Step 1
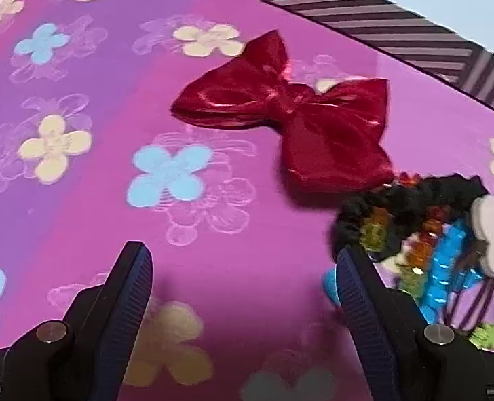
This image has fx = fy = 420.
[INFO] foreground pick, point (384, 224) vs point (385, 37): point (384, 224)
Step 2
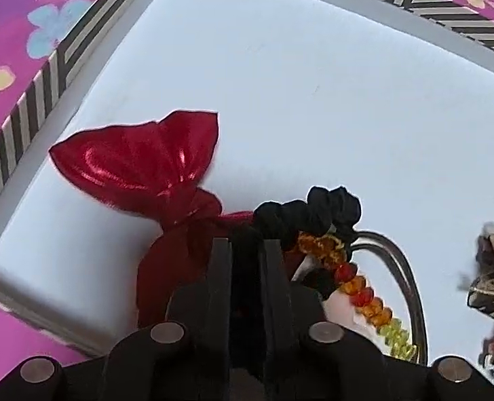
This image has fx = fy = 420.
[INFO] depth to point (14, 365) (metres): 0.14
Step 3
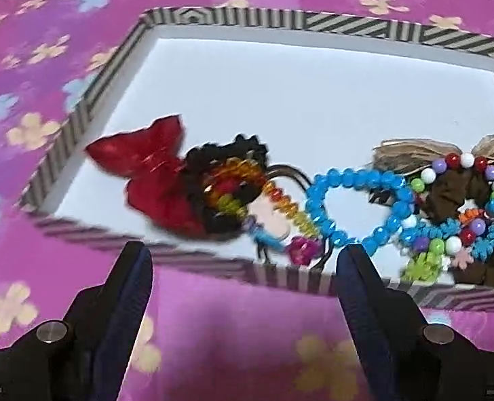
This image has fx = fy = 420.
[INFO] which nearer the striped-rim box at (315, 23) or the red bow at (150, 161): red bow
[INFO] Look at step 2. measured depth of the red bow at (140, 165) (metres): 0.16
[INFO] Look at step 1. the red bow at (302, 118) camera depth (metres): 0.18
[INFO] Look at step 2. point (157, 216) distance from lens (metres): 0.16
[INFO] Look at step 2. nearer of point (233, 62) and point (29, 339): point (29, 339)
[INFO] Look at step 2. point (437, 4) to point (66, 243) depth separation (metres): 0.05
